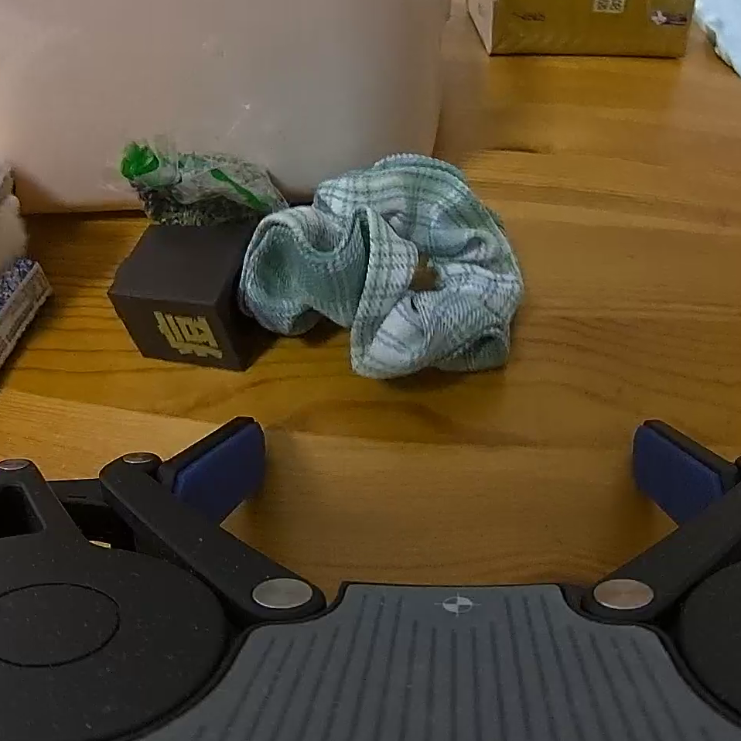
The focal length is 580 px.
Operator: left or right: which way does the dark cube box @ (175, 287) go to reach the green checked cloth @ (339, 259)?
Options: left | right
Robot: right
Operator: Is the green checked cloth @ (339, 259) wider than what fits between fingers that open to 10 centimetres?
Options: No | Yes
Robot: No
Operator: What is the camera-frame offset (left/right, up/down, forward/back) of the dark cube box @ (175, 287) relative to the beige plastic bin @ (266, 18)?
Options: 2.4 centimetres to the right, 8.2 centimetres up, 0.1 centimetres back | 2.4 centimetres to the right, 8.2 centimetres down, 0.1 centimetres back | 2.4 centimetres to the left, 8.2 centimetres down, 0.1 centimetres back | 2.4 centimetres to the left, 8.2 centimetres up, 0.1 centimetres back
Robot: 2.4 centimetres to the left, 8.2 centimetres down, 0.1 centimetres back
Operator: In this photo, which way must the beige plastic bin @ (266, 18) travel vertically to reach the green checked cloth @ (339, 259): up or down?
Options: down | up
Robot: down
